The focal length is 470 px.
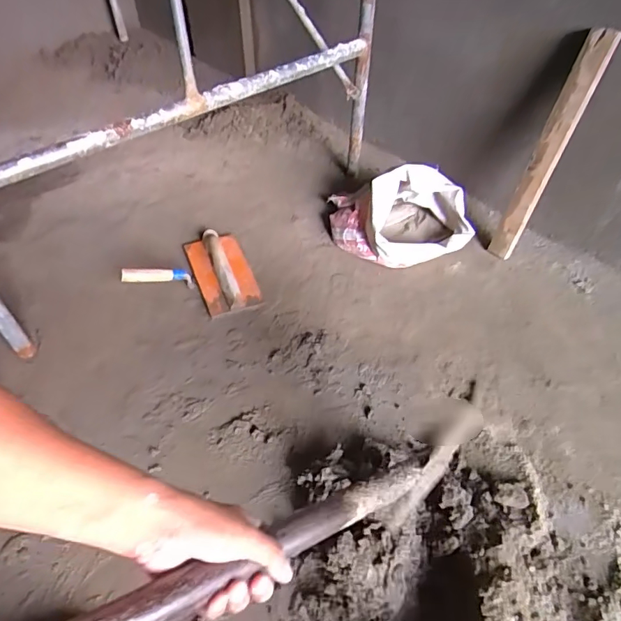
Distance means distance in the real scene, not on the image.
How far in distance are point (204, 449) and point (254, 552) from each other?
2.221ft

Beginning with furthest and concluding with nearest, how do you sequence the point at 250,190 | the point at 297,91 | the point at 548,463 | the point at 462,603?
the point at 297,91 > the point at 250,190 > the point at 548,463 > the point at 462,603

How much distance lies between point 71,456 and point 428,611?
0.735 meters

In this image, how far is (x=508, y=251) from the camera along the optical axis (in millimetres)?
1421

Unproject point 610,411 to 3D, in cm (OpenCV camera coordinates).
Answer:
(71.6, 24.1, 112.1)

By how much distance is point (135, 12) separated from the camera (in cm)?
237.6

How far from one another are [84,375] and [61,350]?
0.319 feet

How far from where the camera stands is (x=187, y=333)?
1.235 metres

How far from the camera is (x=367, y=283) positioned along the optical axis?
53.52 inches

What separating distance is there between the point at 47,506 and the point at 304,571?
2.164ft

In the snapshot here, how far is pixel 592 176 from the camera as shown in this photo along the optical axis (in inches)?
49.83

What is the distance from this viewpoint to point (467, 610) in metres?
0.800

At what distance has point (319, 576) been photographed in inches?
34.20

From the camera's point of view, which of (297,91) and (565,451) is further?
(297,91)

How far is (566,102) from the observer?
116.7 centimetres

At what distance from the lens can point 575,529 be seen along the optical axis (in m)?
0.946

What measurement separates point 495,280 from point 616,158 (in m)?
0.429

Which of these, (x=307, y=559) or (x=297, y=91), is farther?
(x=297, y=91)

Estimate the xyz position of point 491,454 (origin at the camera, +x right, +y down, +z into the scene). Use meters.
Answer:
(0.402, 0.320, 1.041)

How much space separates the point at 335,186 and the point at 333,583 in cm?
125.6

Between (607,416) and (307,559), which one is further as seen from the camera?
(607,416)

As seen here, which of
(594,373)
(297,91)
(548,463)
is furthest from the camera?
(297,91)

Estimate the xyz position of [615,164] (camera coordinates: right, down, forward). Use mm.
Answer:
(783, -376, 1205)
